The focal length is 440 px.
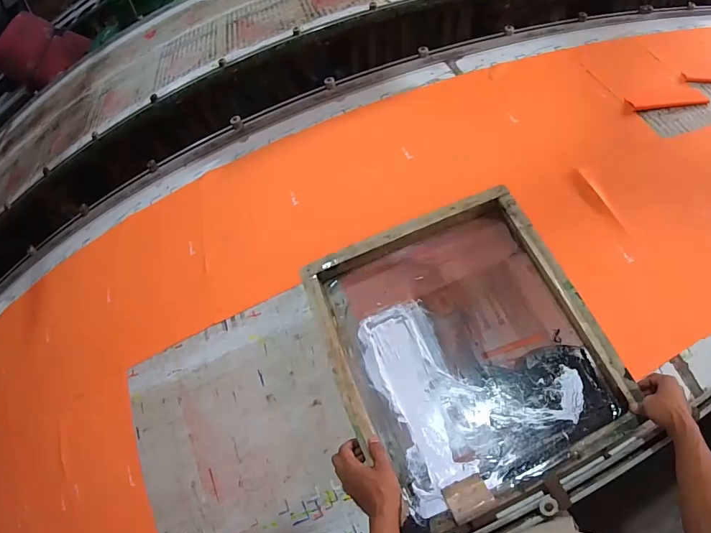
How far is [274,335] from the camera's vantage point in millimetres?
875

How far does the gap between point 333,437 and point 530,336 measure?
39.9cm

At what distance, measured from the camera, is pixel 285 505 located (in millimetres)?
698

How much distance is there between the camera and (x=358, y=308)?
863 millimetres

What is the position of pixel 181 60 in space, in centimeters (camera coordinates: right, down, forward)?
(-81.4, -86.3, 167.2)

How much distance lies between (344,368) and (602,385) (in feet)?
1.491

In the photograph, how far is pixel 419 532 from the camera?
1.944 feet

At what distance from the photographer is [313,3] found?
165.4 cm

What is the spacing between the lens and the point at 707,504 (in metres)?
0.313

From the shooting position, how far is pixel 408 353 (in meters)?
0.786

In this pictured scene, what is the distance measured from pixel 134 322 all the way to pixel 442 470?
0.813 m

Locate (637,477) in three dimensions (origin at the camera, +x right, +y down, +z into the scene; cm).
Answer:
(109.3, 88.5, 137.8)

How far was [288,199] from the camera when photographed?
1.053 meters

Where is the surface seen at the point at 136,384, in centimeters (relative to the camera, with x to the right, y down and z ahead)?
(-51.0, 24.7, 88.5)

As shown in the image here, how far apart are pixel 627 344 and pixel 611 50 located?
98.5 centimetres

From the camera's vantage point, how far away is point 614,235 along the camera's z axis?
0.815 metres

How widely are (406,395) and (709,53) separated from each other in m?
1.501
